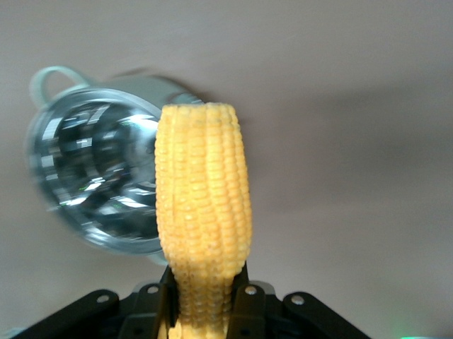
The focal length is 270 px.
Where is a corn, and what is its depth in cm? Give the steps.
Position in the image: (202, 179)
Edge pixels: (158, 224), (250, 219)
Size in the image = sqrt((250 - 158)^2 + (224 - 219)^2) = 92 px
True size ≈ 4.8 cm
Distance from the camera = focal length * true size / size in the image = 270 * 4.8 / 92 = 14.1 cm
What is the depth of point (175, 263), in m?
0.14
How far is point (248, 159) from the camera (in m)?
0.46
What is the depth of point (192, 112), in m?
0.14
